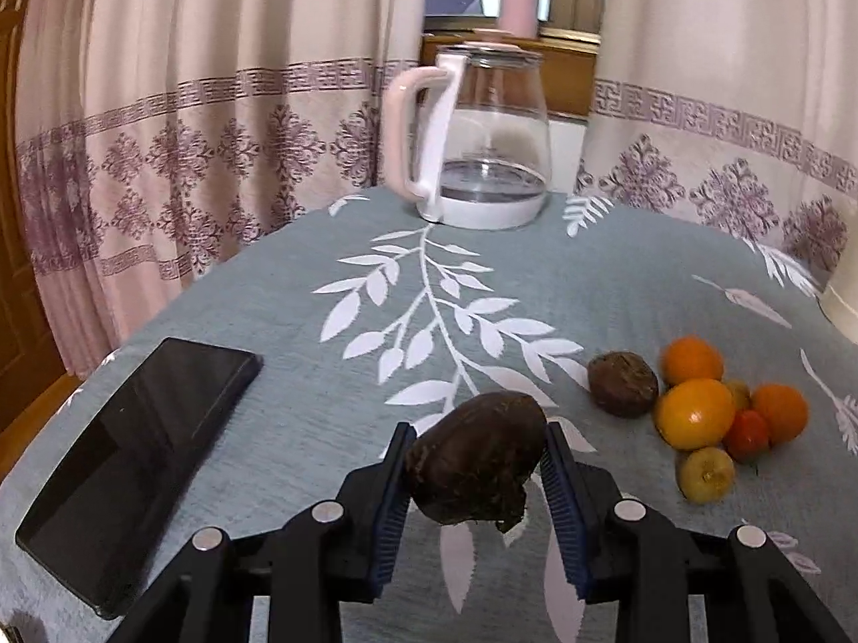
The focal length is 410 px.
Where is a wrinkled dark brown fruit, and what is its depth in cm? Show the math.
Location: (470, 468)
Edges: (409, 449), (535, 465)
Size in pixels = √((535 - 409)² + (465 - 449)²) = 127 px
True size ≈ 3.3 cm
Depth = focal length · true size / size in pixels = 410 · 3.3 / 127 = 10.7 cm
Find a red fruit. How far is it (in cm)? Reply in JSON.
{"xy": [748, 435], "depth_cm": 17.8}
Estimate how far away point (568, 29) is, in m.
0.57
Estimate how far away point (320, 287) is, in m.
0.28
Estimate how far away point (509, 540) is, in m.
0.15
